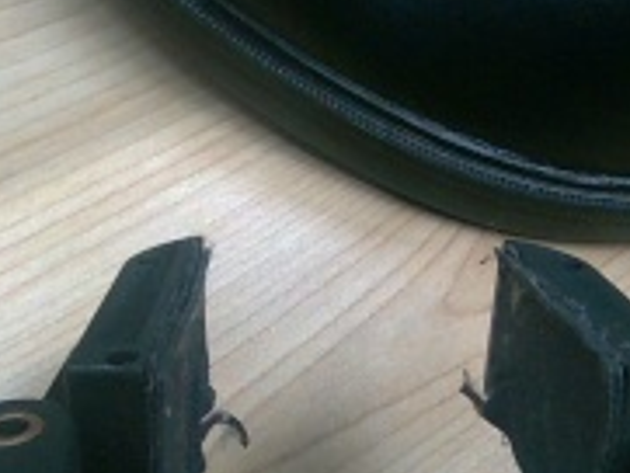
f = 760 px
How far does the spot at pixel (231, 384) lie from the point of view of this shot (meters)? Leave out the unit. 0.138
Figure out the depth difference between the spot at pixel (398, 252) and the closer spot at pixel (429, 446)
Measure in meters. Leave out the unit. 0.023
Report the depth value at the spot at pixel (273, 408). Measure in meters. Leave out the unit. 0.136
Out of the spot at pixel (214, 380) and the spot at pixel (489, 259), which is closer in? spot at pixel (214, 380)
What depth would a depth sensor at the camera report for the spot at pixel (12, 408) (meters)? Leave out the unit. 0.071
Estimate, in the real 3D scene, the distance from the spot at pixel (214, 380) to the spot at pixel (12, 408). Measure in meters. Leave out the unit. 0.068
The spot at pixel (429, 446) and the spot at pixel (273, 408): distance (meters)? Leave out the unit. 0.029
